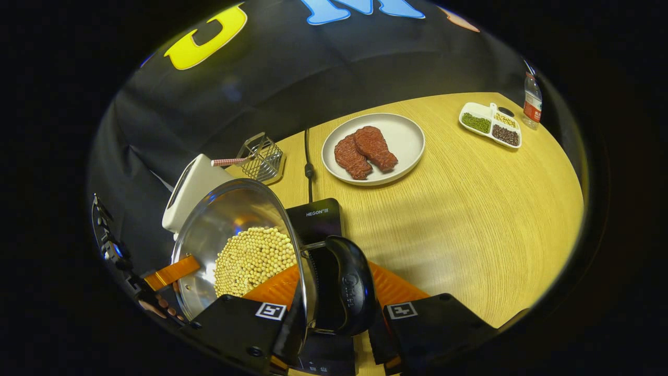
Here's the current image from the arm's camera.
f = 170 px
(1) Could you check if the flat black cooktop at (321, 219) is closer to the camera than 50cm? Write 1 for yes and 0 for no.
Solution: 1
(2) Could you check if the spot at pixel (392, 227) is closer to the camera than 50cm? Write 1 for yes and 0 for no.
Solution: 1
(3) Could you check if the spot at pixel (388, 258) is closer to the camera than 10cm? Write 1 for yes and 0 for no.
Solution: 0
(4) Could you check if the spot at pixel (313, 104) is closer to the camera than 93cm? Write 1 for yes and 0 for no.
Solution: 1
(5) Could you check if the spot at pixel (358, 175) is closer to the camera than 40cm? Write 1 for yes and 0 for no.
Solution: 1
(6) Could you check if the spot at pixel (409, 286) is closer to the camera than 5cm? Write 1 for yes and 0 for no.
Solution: 0
